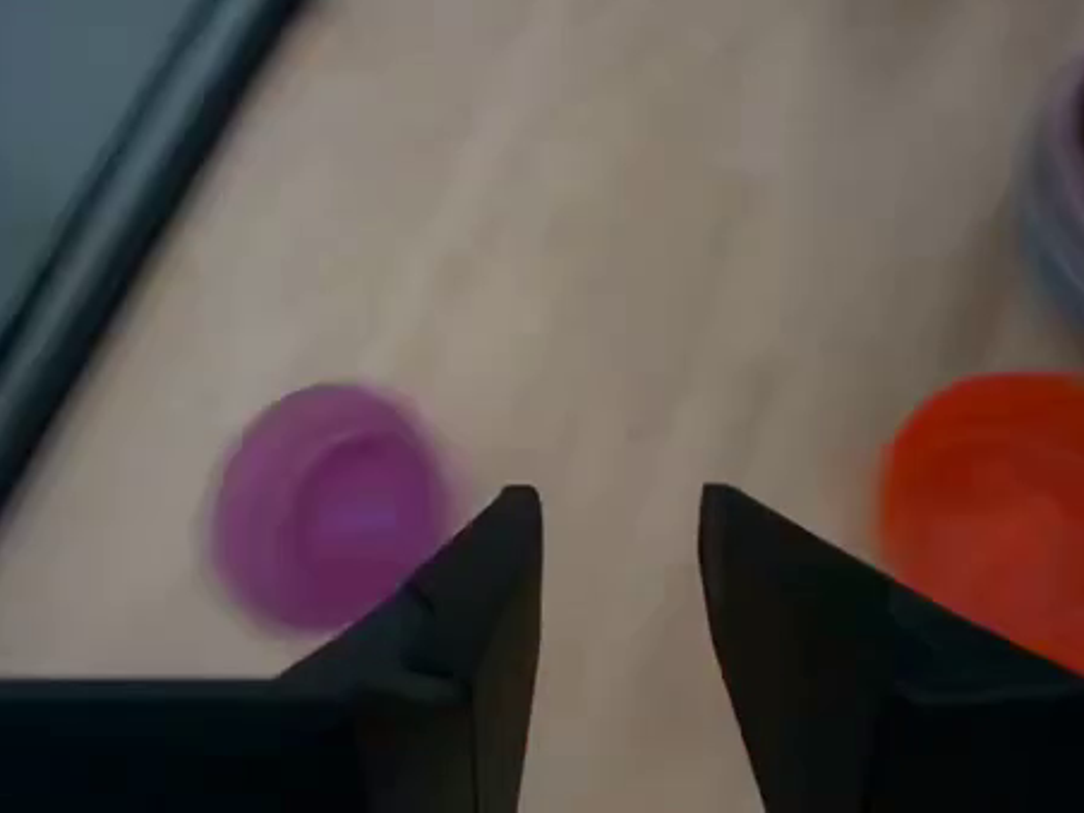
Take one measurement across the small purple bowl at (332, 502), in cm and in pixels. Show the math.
Real size ≈ 12.1 cm
Opposite edges: (232, 597), (412, 417)
Size in pixels = √((412 - 232)² + (597 - 417)²) = 255 px
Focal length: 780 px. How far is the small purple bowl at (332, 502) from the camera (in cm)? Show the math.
Distance = focal length · real size / size in pixels = 780 · 12.1 / 255 = 37.0 cm
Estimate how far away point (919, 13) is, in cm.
43.0
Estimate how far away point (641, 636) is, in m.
0.352
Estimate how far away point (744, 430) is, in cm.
37.3
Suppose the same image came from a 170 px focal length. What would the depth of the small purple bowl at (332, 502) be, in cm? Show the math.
Distance = focal length · real size / size in pixels = 170 · 12.1 / 255 = 8.1 cm
